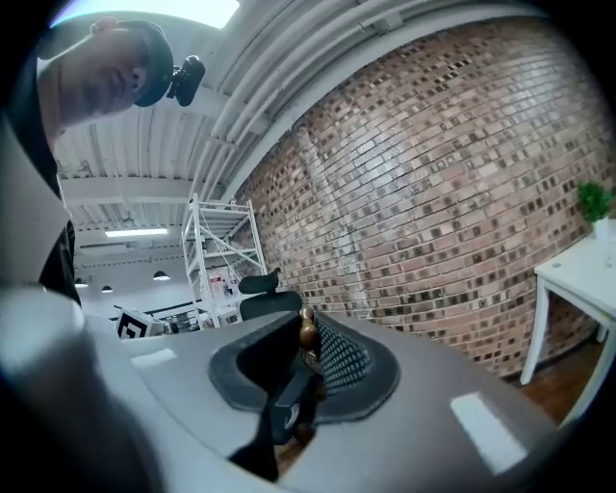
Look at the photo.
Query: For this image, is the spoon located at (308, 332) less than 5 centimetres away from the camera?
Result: no
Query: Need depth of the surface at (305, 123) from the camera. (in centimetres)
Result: 102.4 centimetres
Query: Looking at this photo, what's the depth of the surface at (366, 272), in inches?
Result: 32.4 inches
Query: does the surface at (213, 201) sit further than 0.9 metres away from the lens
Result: yes
